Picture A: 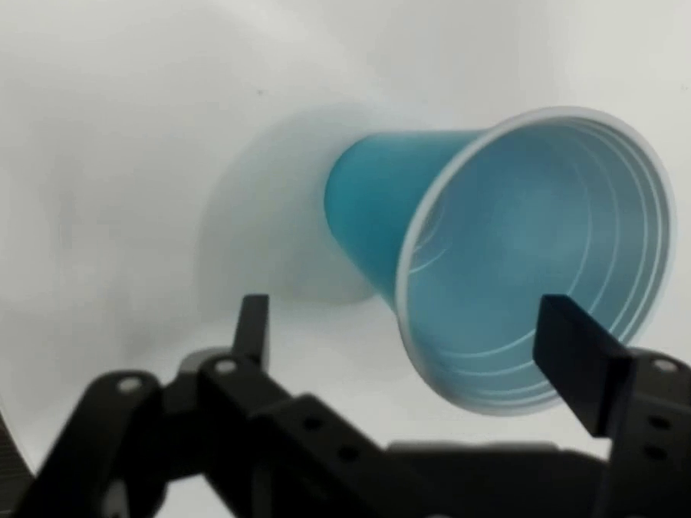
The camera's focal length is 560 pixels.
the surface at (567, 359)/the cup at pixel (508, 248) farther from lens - The cup at pixel (508, 248).
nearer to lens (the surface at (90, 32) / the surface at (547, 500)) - The surface at (547, 500).
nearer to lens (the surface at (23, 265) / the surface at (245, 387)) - The surface at (245, 387).
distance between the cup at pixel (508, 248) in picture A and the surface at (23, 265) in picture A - 210 mm.
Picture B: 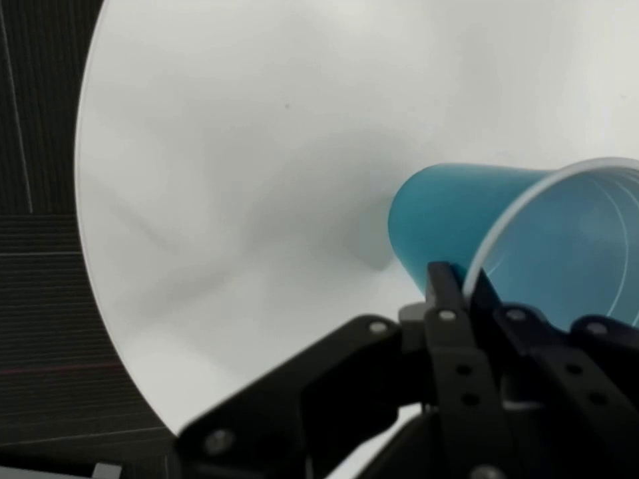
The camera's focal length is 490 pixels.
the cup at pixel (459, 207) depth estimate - 182 mm.
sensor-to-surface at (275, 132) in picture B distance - 308 mm.
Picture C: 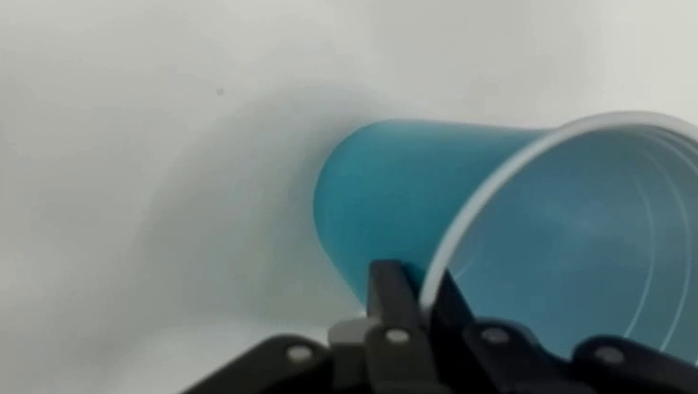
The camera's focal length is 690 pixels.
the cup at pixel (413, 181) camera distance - 188 mm.
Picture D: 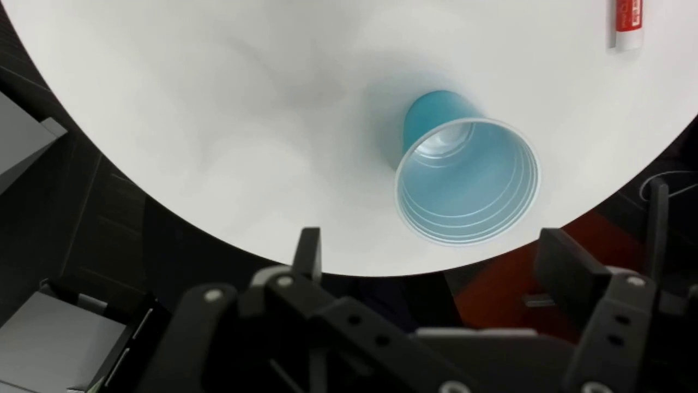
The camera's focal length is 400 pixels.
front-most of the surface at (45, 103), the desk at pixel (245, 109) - The desk at pixel (245, 109).
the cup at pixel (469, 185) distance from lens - 335 mm.
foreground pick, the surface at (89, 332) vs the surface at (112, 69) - The surface at (112, 69).
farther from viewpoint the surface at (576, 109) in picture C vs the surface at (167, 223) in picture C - The surface at (576, 109) in picture C.
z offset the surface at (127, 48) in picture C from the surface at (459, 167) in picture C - 72 mm.
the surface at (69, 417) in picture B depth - 1149 mm.
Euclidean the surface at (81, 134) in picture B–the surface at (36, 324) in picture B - 937 mm.
